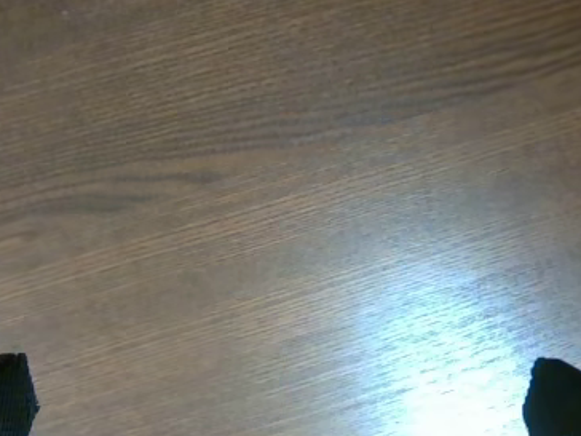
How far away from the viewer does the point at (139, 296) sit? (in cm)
27.4 cm.
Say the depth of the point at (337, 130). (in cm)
27.0 cm.
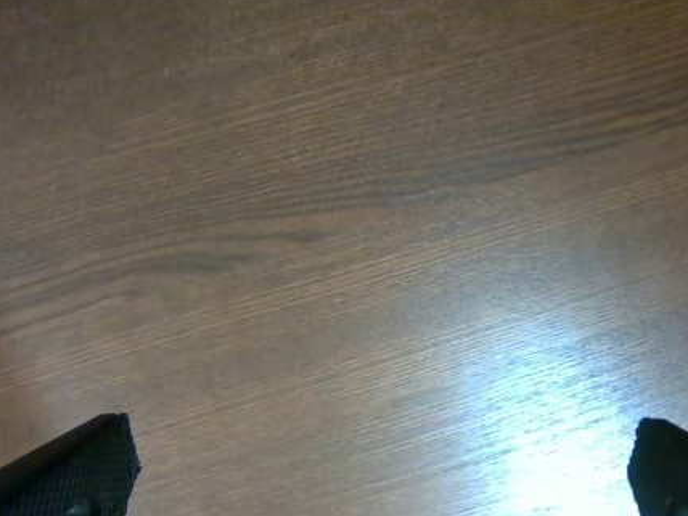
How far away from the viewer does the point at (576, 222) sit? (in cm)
27.3 cm.
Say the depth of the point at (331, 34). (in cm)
25.3 cm.
